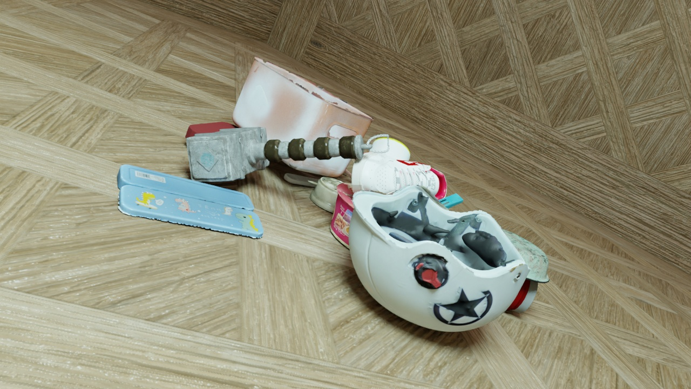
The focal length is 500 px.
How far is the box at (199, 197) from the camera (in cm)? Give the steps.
Edges: (119, 191), (260, 219)
Real size across the view ~ 21.4 cm
Apparent size = sqrt((260 - 119)**2 + (219 - 191)**2) = 144 px
Distance = focal length * real size / apparent size = 500 * 21.4 / 144 = 74.3 cm
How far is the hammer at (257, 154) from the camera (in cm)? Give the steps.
Edges: (190, 174), (372, 144)
Real size across the view ~ 31.5 cm
Apparent size = sqrt((372 - 190)**2 + (174 - 144)**2) = 184 px
Distance = focal length * real size / apparent size = 500 * 31.5 / 184 = 85.6 cm
